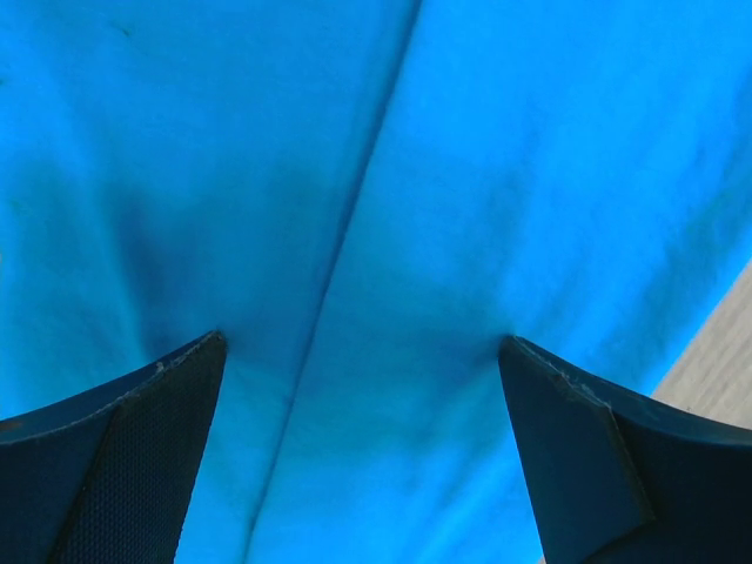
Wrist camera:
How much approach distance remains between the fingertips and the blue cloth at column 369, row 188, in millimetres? approximately 22 mm
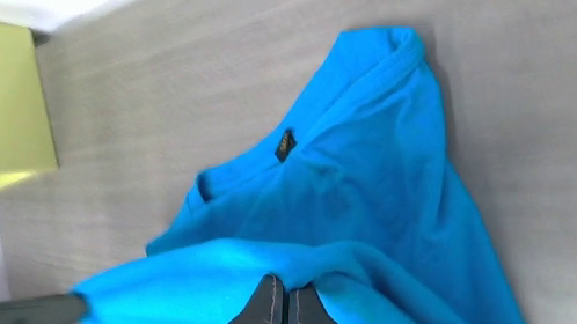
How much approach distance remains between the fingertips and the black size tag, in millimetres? approximately 131 mm
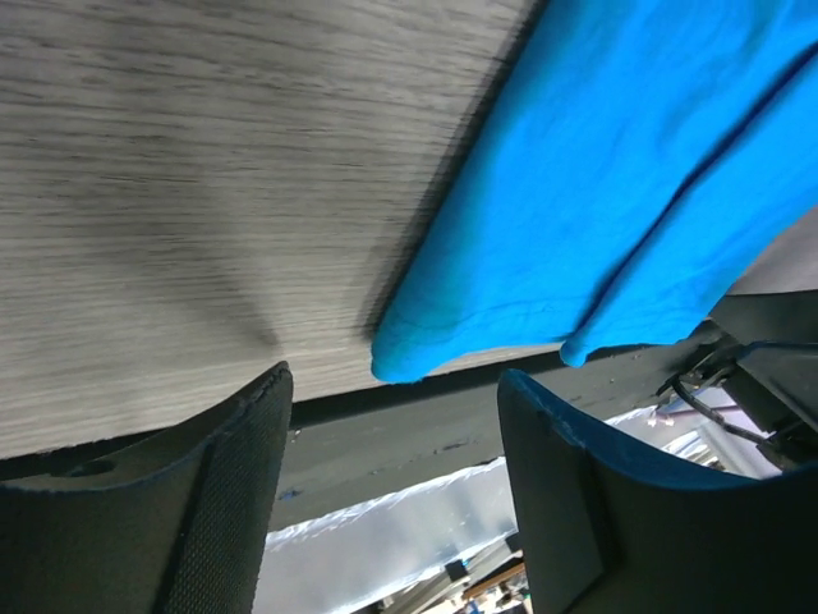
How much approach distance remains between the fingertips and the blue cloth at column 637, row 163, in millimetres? approximately 46 mm
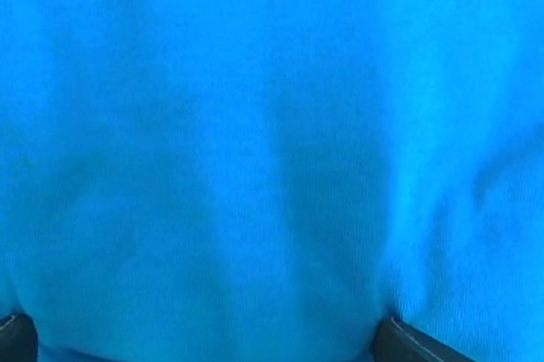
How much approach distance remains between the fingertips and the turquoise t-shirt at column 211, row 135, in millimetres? approximately 30 mm
